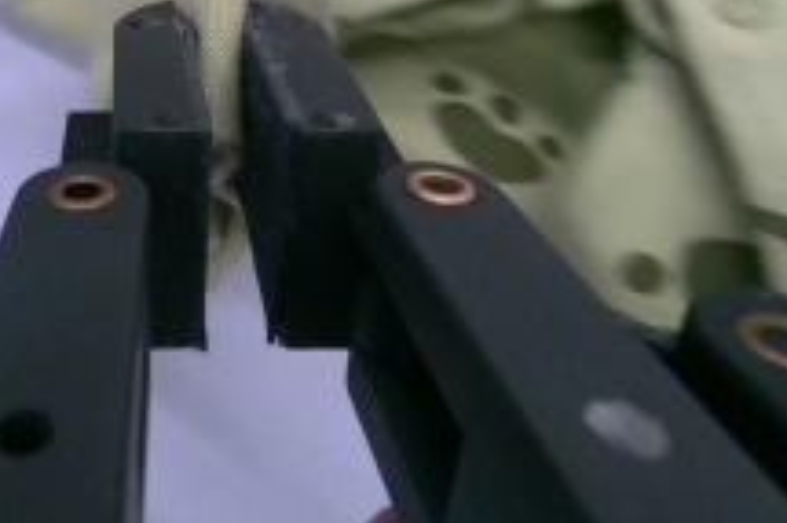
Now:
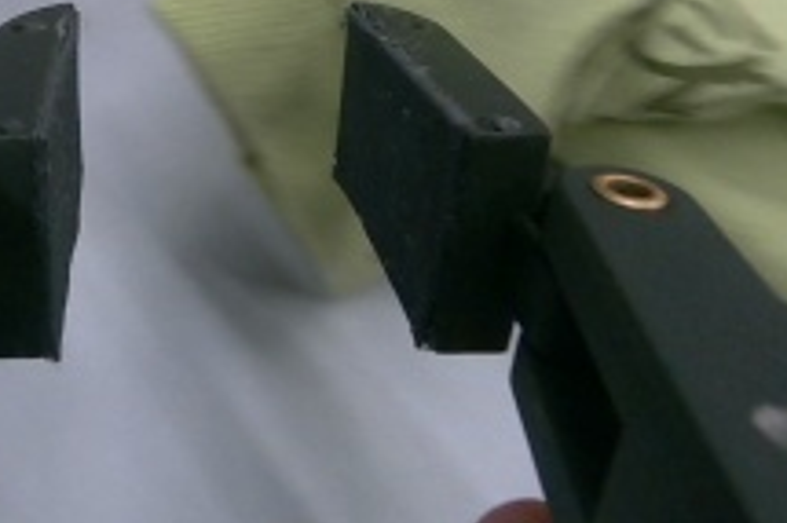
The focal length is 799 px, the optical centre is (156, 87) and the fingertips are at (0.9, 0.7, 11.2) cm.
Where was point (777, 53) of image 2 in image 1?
out of view
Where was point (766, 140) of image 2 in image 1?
[388, 62]
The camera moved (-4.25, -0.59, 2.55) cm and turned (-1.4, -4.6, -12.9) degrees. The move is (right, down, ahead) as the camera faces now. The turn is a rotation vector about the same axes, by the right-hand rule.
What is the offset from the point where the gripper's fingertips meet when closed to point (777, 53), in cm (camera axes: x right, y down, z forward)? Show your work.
Same point in image 1: out of view, so can't triangulate
Estimated depth: about 12.1 cm
Right of the camera = (x - centre x) * depth / focal length = (777 - 156) * 12.1 / 799 = 9.4 cm
Down from the camera = (y - centre y) * depth / focal length = (53 - 87) * 12.1 / 799 = -0.5 cm
Offset = (right, down, depth) - fingertips = (9.4, -0.5, 12.1) - (0.9, 0.7, 11.2) = (8.5, -1.2, 0.9) cm
Between the fingers? no
